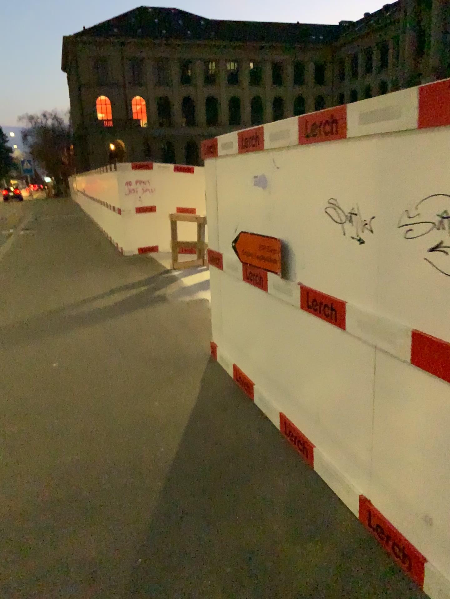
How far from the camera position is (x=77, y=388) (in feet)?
14.7

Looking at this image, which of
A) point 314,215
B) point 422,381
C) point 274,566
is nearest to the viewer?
point 422,381

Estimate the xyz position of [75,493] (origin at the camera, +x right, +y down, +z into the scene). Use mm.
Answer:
(-893, 1205, 2994)

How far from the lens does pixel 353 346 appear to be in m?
2.54

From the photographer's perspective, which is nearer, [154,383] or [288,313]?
[288,313]

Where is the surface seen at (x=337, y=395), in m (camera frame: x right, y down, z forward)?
(0.62, 0.56, 2.75)

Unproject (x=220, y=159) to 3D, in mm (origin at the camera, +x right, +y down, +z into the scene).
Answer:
(-31, -1110, 4137)

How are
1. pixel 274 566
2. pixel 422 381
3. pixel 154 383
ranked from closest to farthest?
1. pixel 422 381
2. pixel 274 566
3. pixel 154 383

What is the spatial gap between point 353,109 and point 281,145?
0.86 m

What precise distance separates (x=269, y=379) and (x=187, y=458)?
0.84 meters

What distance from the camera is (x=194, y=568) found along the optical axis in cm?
237

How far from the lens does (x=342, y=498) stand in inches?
108

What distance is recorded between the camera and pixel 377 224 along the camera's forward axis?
7.29 ft

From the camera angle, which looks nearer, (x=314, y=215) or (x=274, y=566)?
(x=274, y=566)

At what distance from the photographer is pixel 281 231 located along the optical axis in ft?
10.6

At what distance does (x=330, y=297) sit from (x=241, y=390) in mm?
1806

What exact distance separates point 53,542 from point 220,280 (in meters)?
2.53

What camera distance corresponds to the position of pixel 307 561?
2.37 m

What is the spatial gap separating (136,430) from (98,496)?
0.77m

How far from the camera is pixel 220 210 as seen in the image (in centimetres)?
430

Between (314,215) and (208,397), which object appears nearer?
(314,215)

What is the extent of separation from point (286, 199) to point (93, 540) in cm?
220

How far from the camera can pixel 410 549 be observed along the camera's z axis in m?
2.22
